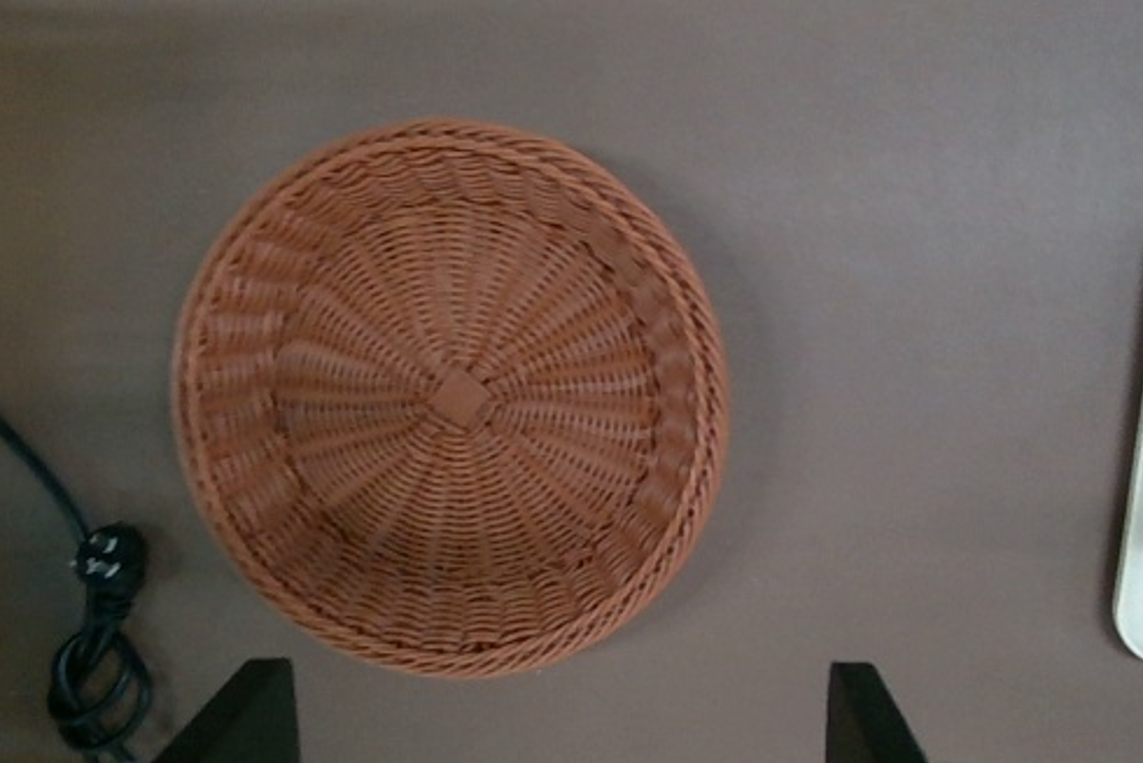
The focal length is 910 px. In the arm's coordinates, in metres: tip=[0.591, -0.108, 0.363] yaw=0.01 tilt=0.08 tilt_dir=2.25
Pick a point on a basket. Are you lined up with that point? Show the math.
Basket: at (451, 374)
Spot straight below the gripper: (642, 417)
Offset right in the picture: about -0.107 m
Offset up in the picture: about 0.025 m
Picture right, in the arm's axes = (cos(yaw), sin(yaw)) = (cos(0.01), sin(0.01)) = (1.000, 0.010)
Picture up, in the arm's axes = (-sin(yaw), cos(yaw)) = (-0.010, 1.000)
Move = offset right * picture right + offset up * picture up = -0.107 * (1.000, 0.010) + 0.025 * (-0.010, 1.000) = (-0.107, 0.024) m
Goal = tip + move = (0.591, -0.108) + (-0.107, 0.024) = (0.484, -0.084) m
Length of the move = sqrt((-0.107)^2 + 0.024^2) = 0.110 m
Lined up (within 0.02 m)? 0.110 >= 0.02, so no
